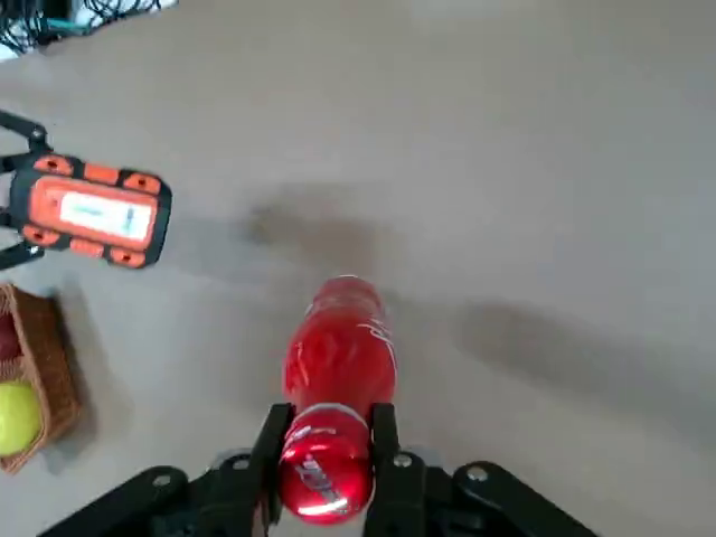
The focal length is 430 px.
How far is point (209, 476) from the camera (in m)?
0.105
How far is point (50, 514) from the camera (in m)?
0.736
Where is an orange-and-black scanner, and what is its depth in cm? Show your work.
Position in the image: (71, 204)
Edges: (10, 190), (169, 190)
Size in the image = 169 - 10 = 159 px
Physical size ~ 10.4 cm
Distance from the camera = focal length * physical size / size in the image = 430 * 10.4 / 159 = 28.1 cm
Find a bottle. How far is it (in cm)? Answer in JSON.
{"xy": [339, 366], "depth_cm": 16.1}
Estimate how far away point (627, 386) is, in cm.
31.8
